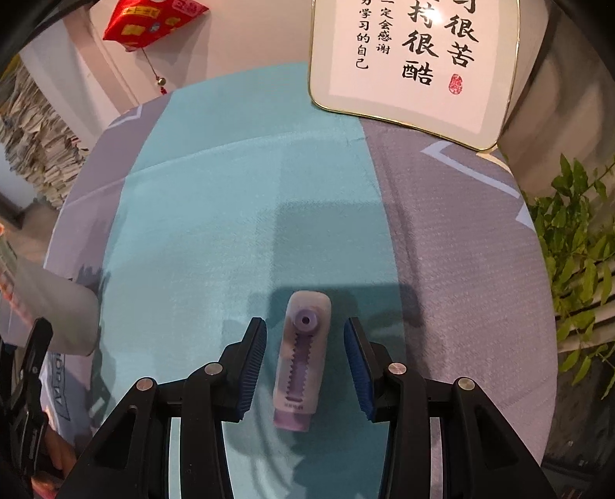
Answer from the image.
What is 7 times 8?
7 times 8 is 56.
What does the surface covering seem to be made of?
Woven fabric
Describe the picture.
A black two-fingered gripper is poised over a small purple and white object on a teal and purple-grey cloth, with a sign bearing Chinese writing, a red packet and green leaves around the edges.
Report the depth value at pixel column 210, row 357.
13.0 centimetres
Where along the depth axis is the purple retractable eraser seen at column 303, row 365, counting from the camera?
11.2 centimetres
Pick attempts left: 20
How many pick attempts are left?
There are 20 pick attempts left.
Estimate how far from the lens pixel column 217, row 327 is.
13.7 centimetres
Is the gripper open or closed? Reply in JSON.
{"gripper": "open"}
